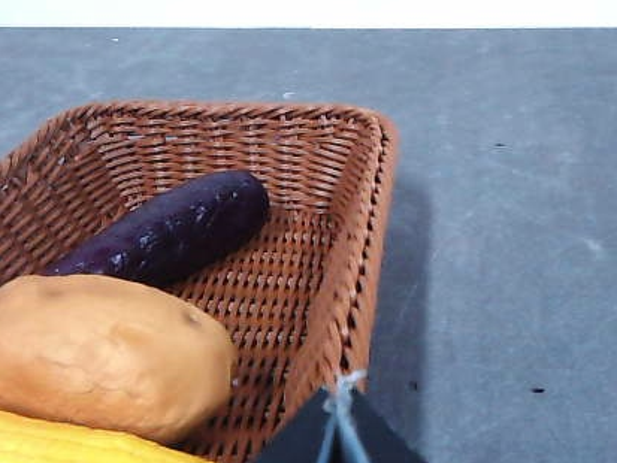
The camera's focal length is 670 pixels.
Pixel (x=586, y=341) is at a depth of 0.303 metres.
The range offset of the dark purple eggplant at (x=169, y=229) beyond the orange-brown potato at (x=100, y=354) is 0.096 metres.
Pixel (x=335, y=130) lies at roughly 0.366 metres from the camera.
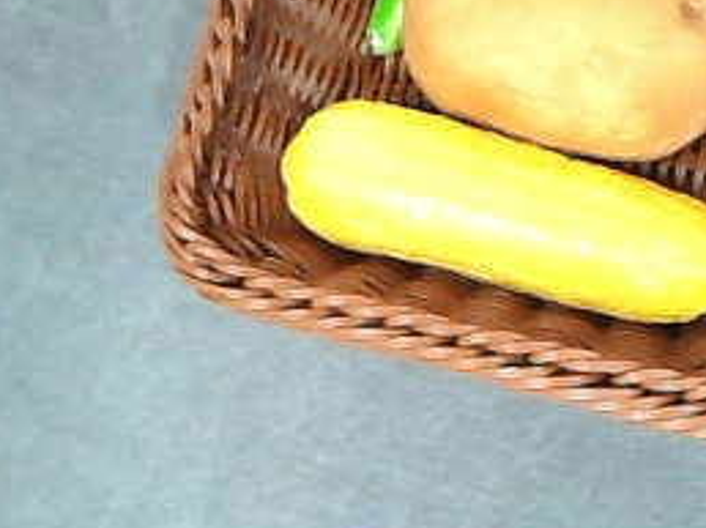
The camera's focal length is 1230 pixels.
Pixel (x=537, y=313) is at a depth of 0.330 metres.
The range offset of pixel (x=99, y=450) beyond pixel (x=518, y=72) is 0.081 metres.
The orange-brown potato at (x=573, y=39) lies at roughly 0.314 metres from the camera.
